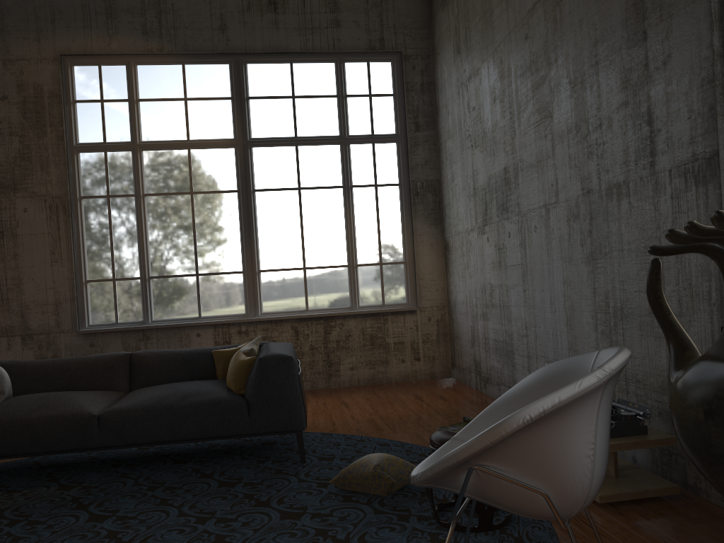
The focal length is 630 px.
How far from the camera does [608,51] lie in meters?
4.13

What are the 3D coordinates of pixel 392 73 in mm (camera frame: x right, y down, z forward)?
(398, -2894, 8298)

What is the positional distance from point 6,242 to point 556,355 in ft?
21.1

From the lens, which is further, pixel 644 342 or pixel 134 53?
pixel 134 53

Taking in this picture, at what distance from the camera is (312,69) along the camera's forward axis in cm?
814

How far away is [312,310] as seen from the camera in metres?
8.14

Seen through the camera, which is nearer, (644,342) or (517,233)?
(644,342)

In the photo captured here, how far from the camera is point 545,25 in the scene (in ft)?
16.4

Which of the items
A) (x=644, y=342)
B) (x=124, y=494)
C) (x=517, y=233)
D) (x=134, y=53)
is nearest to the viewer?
(x=644, y=342)

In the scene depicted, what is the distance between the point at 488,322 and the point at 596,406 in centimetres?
484

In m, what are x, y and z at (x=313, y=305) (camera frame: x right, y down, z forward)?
(-0.63, 0.18, 8.15)

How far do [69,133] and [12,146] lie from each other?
670mm

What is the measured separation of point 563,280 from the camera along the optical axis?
4.97 m

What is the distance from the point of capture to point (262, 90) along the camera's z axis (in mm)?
8055

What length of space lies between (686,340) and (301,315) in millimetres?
5631

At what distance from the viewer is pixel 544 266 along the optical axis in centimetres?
530

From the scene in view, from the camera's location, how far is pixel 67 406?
15.2ft

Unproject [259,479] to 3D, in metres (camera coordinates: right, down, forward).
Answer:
(-0.72, 1.30, 4.36)

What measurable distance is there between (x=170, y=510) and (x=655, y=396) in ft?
10.0

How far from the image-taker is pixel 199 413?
4.58 meters

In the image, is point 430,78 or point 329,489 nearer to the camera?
point 329,489

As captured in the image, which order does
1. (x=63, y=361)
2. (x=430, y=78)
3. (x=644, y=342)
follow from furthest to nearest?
1. (x=430, y=78)
2. (x=63, y=361)
3. (x=644, y=342)

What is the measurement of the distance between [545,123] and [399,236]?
3.40 m
